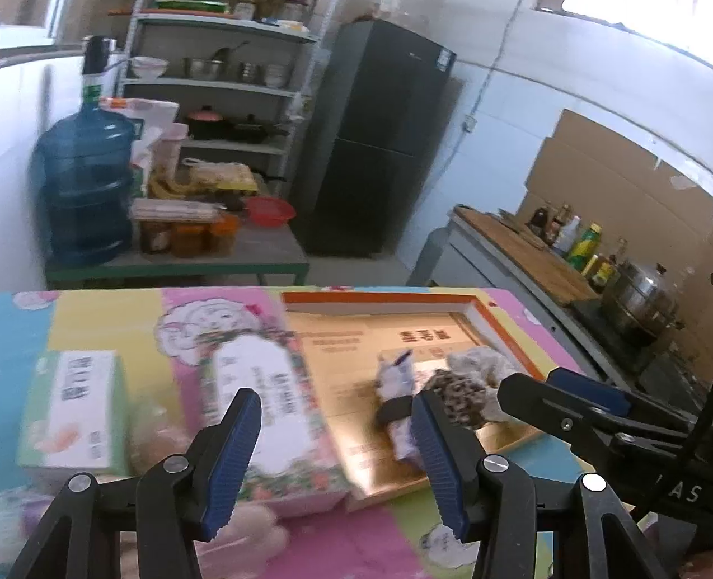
**Estimate the true distance between the spot at pixel (388, 575) and the pink plush toy located at (233, 539). (in mm) Just the number.**
122

**Estimate the true distance between the spot at pixel (488, 245) and the spot at pixel (172, 412). (in mm) Just the number.**
1123

**Estimate the true distance between the spot at pixel (254, 114) and the spot at pixel (556, 241). (in mm) Just the number.**
1829

**Estimate the true distance between the spot at pixel (310, 331) and the spot at pixel (464, 570). (in mm) Just the number.**
282

**What's the depth to the pink plush toy located at (233, 539) (mm)? Just the number.**
139

**camera to the spot at pixel (254, 114) distance pls
(in mm) Just the number.**
1891

**Camera-to-spot at pixel (310, 331) range (mm)? Just the number.**
369

